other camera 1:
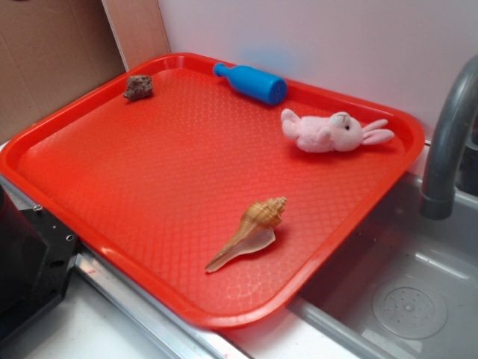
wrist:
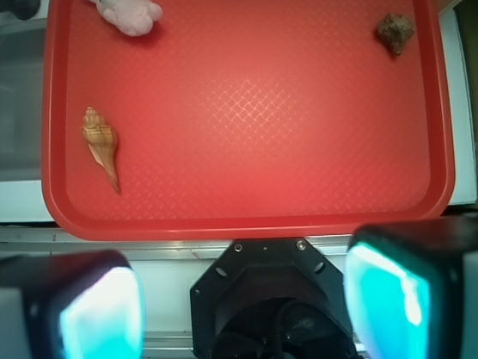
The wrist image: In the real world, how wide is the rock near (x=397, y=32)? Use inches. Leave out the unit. 1.4
